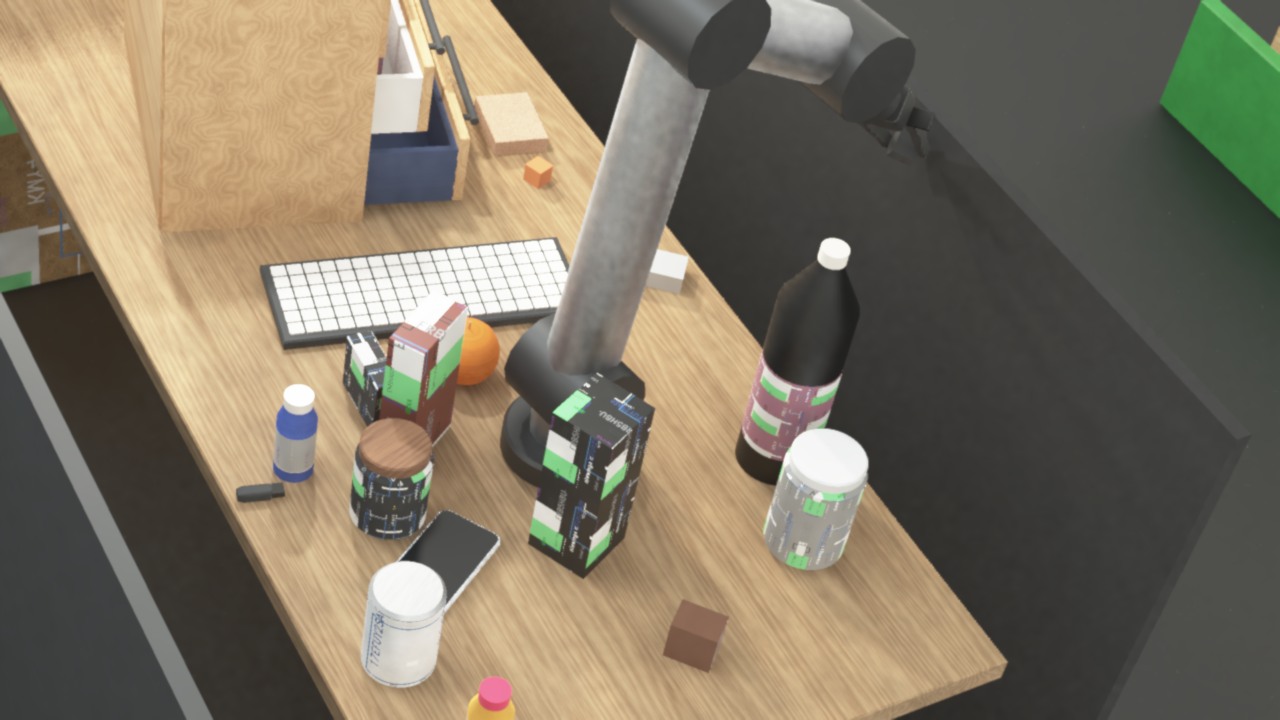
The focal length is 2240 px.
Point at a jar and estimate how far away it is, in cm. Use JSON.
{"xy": [816, 499], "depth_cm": 229.0}
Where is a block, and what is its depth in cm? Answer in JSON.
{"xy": [695, 636], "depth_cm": 222.1}
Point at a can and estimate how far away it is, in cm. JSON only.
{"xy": [403, 624], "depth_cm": 210.2}
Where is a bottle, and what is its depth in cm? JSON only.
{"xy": [295, 435], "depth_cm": 229.3}
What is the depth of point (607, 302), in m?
2.250
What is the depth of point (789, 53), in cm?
215.8
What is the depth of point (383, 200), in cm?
266.4
